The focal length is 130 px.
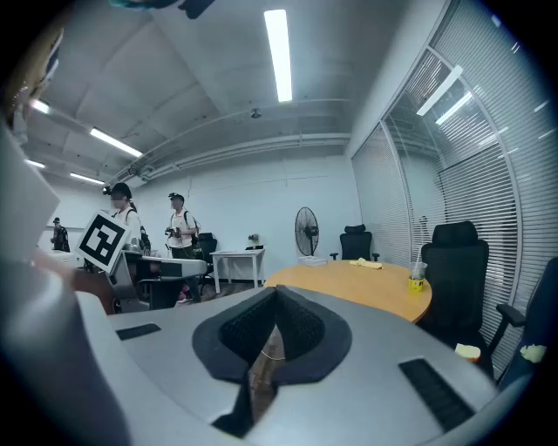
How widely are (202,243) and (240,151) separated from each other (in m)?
2.033

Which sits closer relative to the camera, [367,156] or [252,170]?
[367,156]

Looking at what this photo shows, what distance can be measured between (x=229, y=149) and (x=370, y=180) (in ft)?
8.431

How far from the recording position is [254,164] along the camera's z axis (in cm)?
279.6

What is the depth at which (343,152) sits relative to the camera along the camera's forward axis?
255.5 centimetres

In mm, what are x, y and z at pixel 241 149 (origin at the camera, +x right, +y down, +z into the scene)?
(-706, -1391, 2354)

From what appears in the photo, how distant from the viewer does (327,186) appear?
8.273ft

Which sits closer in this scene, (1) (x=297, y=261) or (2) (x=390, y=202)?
(2) (x=390, y=202)

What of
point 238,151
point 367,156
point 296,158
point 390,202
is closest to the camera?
point 390,202

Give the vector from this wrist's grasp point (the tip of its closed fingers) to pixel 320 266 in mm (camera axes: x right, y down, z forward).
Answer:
(373, 345, 955)

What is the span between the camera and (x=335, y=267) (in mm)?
975

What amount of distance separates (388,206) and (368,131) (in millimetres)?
1157

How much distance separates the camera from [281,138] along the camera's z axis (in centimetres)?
218.7

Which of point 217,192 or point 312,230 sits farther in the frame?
point 217,192

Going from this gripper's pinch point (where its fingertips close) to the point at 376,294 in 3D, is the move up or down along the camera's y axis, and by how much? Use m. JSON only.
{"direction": "down", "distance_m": 0.293}

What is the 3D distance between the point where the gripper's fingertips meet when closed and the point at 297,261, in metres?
2.511

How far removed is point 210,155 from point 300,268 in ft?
9.072

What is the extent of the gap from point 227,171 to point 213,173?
38.6cm

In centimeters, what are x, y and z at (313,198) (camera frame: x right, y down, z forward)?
(71.0, -43.4, 254.4)

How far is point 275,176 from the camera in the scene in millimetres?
2710

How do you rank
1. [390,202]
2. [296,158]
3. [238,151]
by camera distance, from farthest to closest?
1. [296,158]
2. [238,151]
3. [390,202]

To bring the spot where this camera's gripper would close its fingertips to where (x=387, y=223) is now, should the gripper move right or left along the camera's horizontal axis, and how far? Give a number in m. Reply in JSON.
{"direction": "right", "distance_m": 1.467}

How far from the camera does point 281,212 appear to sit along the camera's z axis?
261.1 centimetres

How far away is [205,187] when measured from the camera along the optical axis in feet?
9.510

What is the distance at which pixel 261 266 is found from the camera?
100.86 inches

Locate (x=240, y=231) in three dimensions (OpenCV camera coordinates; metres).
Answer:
(-0.790, 0.240, 2.684)

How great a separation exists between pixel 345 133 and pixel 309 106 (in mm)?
921
